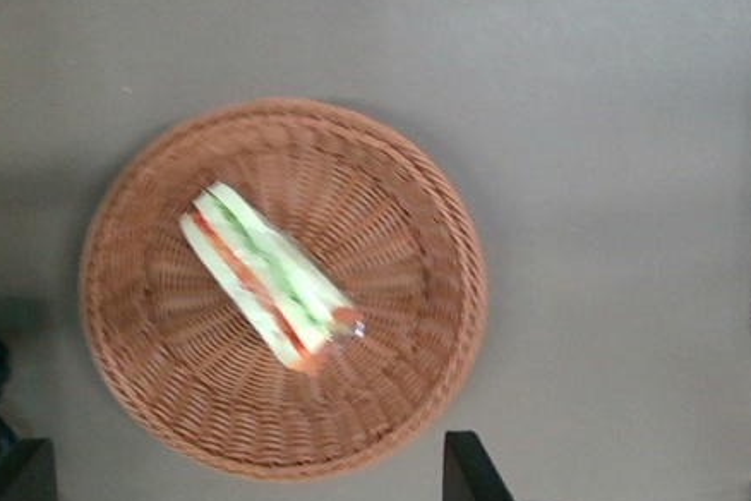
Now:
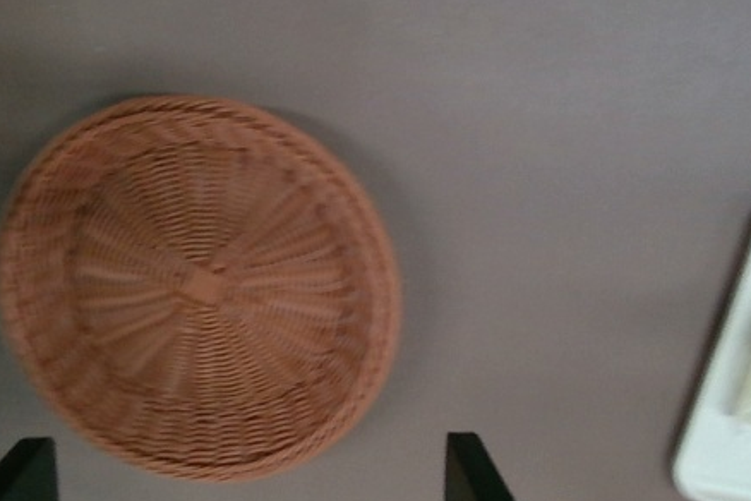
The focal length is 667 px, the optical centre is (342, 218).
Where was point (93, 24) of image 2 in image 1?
[115, 68]
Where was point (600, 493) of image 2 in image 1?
[704, 381]
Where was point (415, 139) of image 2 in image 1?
[447, 93]
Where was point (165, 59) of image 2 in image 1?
[192, 82]
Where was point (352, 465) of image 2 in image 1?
[465, 423]
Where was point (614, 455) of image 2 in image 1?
[707, 341]
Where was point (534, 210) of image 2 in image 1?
[573, 129]
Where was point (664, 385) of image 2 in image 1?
[735, 260]
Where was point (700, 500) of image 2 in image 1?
out of view
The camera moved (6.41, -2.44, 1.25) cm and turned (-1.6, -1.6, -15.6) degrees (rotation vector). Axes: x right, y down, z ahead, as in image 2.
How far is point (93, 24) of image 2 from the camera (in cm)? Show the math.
In image 1: (115, 68)
Lens distortion: small
With the camera's turn undone = (115, 68) rotated by (1.6, 1.6, 15.6) degrees = (185, -3)
Parallax in x = 185 - 93 = 92 px
Pixels from centre = 185 - 342 = -157 px
Depth = (focal length * move right - pixels from centre * move ahead) / parallax = (667 * 6.41 - (-157) * 1.25) / 92 = (4275.47 - (-196.25)) / 92 = 4471.72 / 92 = 48.6 cm
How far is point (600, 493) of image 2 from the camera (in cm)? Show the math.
In image 1: (704, 381)
Lens distortion: small
With the camera's turn undone = (704, 381) rotated by (1.6, 1.6, 15.6) degrees = (670, 458)
Parallax in x = 670 - 600 = 70 px
Pixels from centre = 670 - 342 = 328 px
Depth = (focal length * move right - pixels from centre * move ahead) / parallax = (667 * 6.41 - 328 * 1.25) / 70 = (4275.47 - 410) / 70 = 3865.47 / 70 = 55.2 cm
